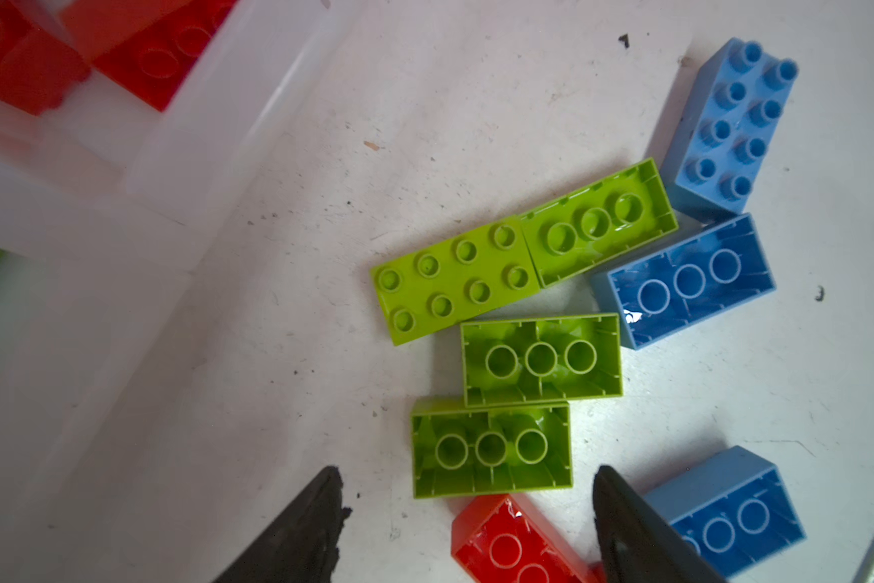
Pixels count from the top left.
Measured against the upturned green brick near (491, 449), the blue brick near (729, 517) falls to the right in the image.
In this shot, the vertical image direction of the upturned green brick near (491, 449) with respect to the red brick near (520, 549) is up.
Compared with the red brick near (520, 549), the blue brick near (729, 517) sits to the right in the photo.
